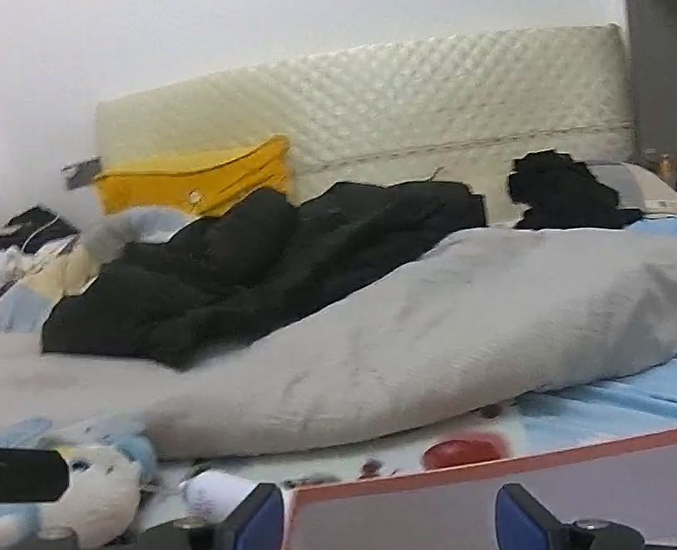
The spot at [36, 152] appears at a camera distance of 2.145 metres.
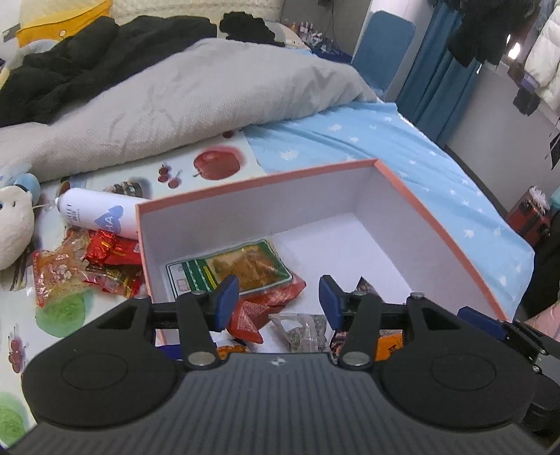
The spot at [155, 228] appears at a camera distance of 0.269 metres.
